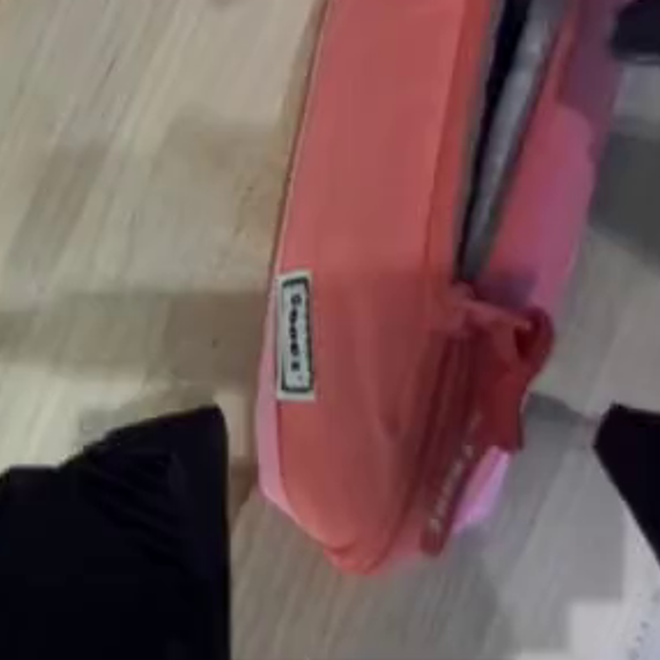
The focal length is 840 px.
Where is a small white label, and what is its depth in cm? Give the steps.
Position in the image: (294, 282)
Endpoints: (293, 273), (295, 400)
Apparent span = √((295 - 293)² + (400 - 273)²) = 127 px
True span ≈ 3.7 cm
Depth = focal length · true span / apparent span = 840 · 3.7 / 127 = 24.5 cm
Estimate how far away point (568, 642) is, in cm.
28.0
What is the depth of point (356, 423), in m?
0.22
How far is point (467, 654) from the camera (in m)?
0.28
